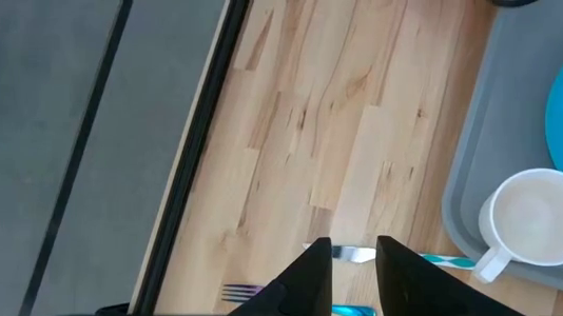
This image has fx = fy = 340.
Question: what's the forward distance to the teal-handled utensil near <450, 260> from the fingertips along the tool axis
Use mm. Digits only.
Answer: 244

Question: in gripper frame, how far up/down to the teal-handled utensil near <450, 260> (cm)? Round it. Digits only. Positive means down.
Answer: 15

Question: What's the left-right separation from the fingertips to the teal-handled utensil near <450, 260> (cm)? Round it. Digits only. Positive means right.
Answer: 13

